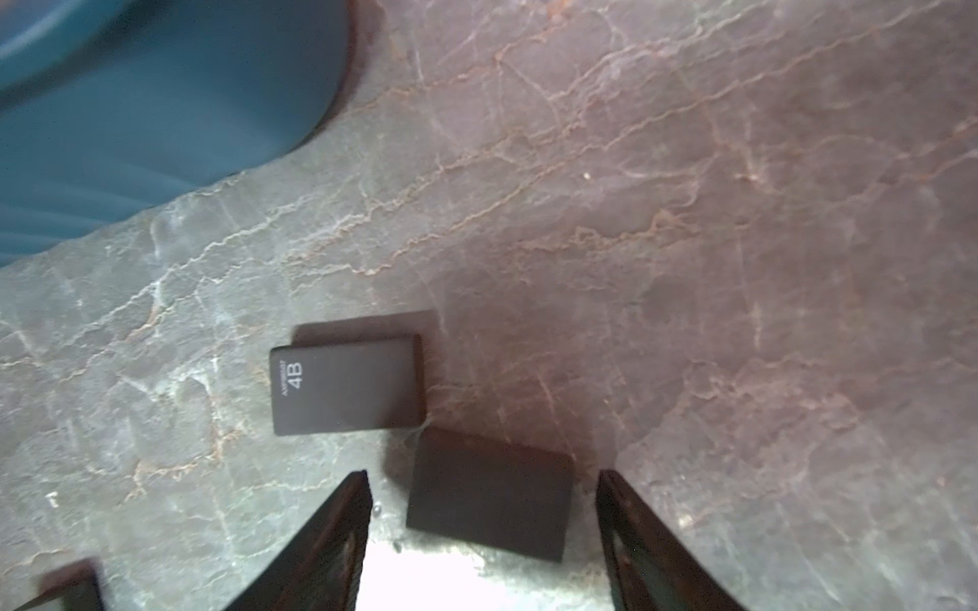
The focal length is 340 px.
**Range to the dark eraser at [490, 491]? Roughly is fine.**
Looks like 4 inches.

